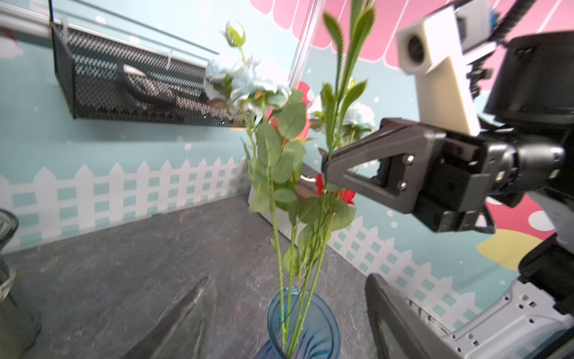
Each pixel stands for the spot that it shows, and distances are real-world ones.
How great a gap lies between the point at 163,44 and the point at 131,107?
226 mm

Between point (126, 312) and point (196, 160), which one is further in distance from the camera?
point (196, 160)

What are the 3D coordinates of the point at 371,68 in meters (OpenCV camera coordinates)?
(0.275, -0.336, 0.679)

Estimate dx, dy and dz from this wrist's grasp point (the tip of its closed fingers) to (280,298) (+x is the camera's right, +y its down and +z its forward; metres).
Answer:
(-0.013, 0.113, 0.186)

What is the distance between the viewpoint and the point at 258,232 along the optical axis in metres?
0.721

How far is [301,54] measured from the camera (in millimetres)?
824

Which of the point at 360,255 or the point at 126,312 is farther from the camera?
the point at 360,255

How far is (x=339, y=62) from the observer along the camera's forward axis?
0.137m

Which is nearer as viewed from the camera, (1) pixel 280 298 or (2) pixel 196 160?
(1) pixel 280 298

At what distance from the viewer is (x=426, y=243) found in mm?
637

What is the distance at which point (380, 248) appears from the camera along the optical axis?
72.4cm

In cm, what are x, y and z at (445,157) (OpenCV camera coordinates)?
(11.8, -1.2, 15.2)

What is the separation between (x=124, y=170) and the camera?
54.1cm

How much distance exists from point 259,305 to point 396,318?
0.505 m

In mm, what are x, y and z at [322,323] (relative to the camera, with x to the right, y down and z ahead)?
(47, 200, 286)

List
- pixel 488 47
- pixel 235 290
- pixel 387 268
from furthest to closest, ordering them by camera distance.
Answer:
pixel 387 268 > pixel 235 290 > pixel 488 47

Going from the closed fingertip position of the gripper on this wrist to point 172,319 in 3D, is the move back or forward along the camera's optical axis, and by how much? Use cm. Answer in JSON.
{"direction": "back", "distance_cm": 2.8}

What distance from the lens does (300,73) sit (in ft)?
2.786

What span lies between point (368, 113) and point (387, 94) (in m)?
0.397

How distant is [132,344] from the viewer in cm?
35.5

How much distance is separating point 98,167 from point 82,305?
0.286 metres

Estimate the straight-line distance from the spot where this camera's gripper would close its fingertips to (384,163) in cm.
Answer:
12.9

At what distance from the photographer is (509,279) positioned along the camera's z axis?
53.3 centimetres

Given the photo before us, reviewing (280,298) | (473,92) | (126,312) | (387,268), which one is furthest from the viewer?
(387,268)

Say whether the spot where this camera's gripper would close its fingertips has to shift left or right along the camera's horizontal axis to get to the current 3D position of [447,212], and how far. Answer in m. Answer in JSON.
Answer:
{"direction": "right", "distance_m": 0.113}

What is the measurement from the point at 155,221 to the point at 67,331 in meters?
0.287

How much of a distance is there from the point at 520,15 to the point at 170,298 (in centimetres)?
61.4
